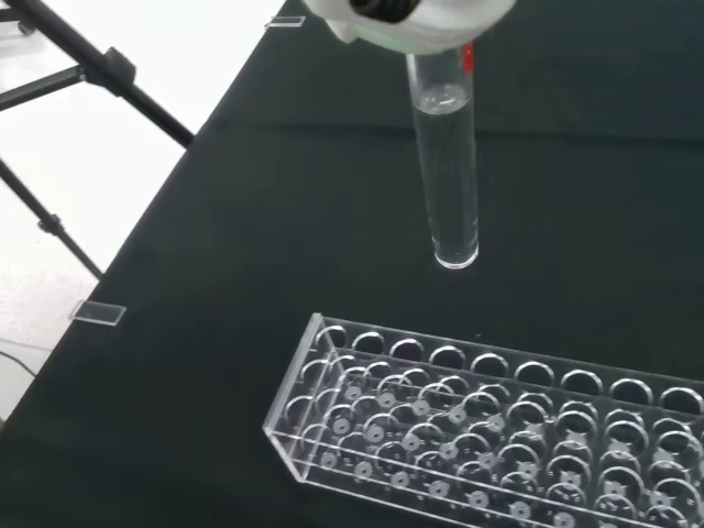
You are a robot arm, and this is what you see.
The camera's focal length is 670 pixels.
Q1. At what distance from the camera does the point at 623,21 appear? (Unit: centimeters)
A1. 66.8

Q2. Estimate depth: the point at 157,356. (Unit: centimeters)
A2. 51.4

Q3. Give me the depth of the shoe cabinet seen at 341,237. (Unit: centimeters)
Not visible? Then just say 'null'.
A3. null

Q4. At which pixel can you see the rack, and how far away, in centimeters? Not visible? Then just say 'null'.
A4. 485,429, 41.5 centimeters

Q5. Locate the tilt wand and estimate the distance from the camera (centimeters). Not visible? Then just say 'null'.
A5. null

